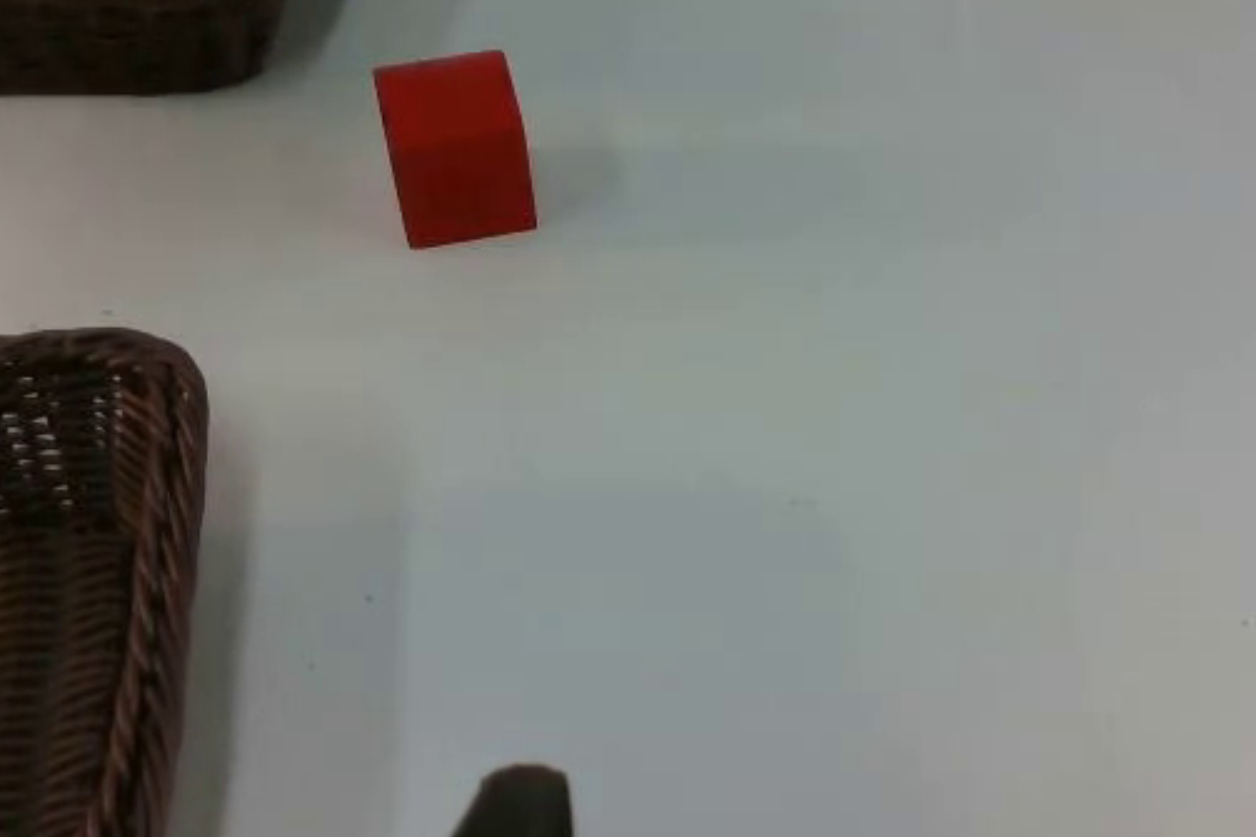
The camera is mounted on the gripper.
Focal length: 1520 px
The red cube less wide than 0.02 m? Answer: No
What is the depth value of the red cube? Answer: Around 0.534 m
